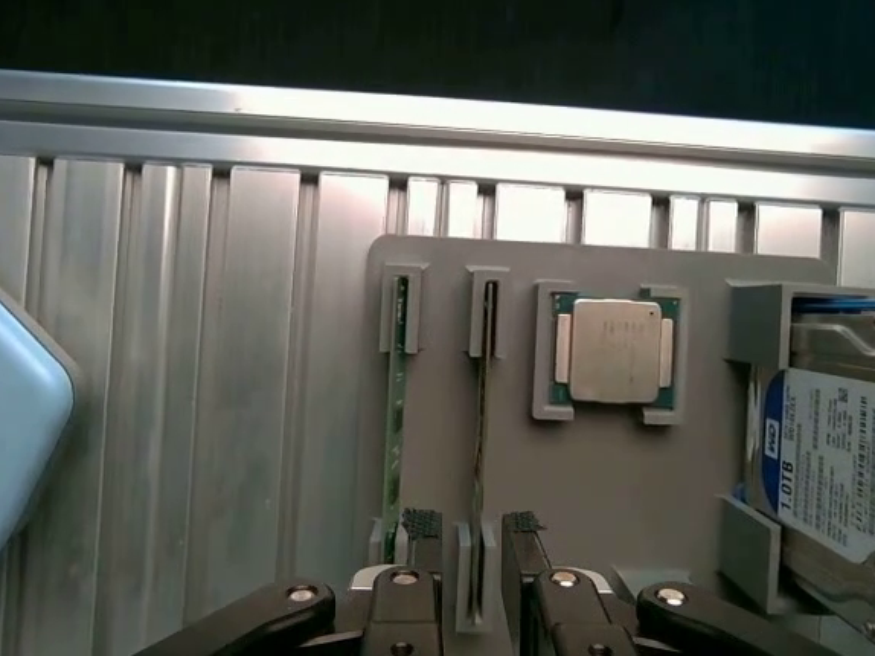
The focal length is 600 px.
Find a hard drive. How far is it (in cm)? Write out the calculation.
Location: (839, 456)
Edge pixels: (839, 313), (839, 615)
Apparent span = 615 − 313 = 302 px
True span ≈ 10.0 cm
Distance = focal length × true span ÷ apparent span = 600 × 10.0 ÷ 302 = 19.9 cm
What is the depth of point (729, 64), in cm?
114.4
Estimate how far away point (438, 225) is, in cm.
27.1
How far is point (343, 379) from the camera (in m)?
0.267
